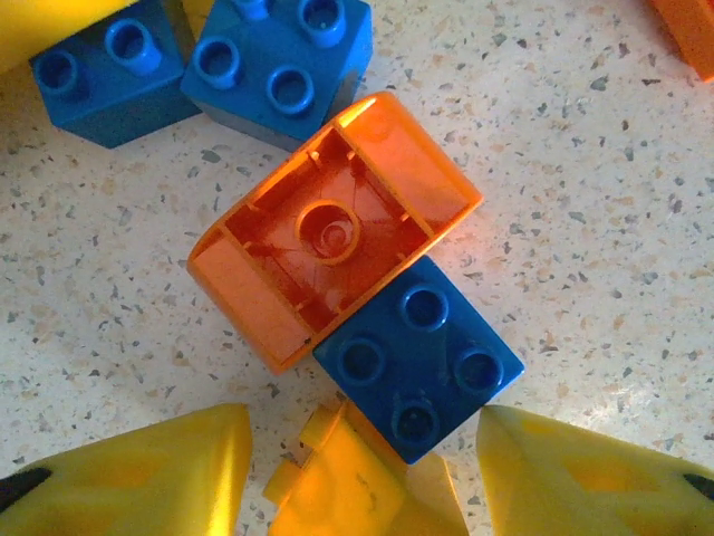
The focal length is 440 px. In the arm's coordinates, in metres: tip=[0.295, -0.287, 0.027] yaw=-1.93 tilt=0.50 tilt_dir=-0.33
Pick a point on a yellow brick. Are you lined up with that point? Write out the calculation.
Yellow brick: at (357, 491)
Going straight down, the gripper lands at: (362, 427)
Gap right in the picture ≈ -0.001 m
Gap up in the picture ≈ -0.009 m
Picture right, in the arm's axes = (cos(yaw), sin(yaw)) = (cos(-1.93), sin(-1.93)) = (-0.352, -0.936)
Picture up, in the arm's axes = (-sin(yaw), cos(yaw)) = (0.936, -0.352)
Move = gap right * picture right + gap up * picture up = -0.001 * (-0.352, -0.936) + (-0.009) * (0.936, -0.352) = (-0.008, 0.004) m
Goal = tip + move = (0.295, -0.287) + (-0.008, 0.004) = (0.287, -0.283) m
Distance to move = sqrt((-0.008)^2 + 0.004^2) = 0.009 m
Lined up (within 0.02 m)? 0.009 < 0.02, so yes
